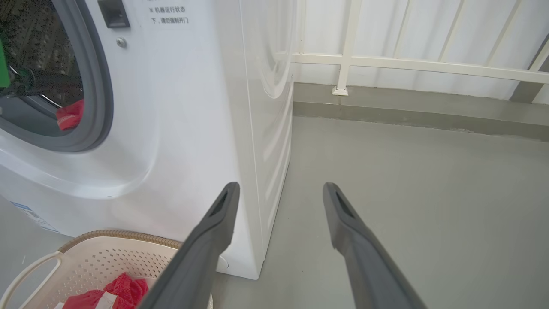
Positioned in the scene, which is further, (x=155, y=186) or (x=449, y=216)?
(x=449, y=216)

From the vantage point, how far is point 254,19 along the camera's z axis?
223 mm

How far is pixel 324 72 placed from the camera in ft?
3.647

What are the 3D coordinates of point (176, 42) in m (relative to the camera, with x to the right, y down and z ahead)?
(-0.077, -0.100, 0.159)

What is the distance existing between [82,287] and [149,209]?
0.843ft

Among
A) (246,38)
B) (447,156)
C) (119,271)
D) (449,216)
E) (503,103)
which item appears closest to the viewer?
(246,38)

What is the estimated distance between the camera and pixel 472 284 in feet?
1.457

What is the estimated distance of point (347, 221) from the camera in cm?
8.0

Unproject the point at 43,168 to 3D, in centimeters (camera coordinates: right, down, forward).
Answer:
(-41.5, -0.5, 35.5)

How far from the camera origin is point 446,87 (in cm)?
107.0

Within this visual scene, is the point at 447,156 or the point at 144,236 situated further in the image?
the point at 447,156

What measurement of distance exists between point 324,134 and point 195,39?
2.713ft

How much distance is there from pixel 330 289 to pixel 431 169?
60.0 cm

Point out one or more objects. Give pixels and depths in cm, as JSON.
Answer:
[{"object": "white railing", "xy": [407, 64], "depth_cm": 94.4}]

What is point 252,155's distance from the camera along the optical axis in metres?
0.284

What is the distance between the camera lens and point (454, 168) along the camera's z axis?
74.7 cm

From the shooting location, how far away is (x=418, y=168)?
755 mm

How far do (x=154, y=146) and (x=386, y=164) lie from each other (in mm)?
767
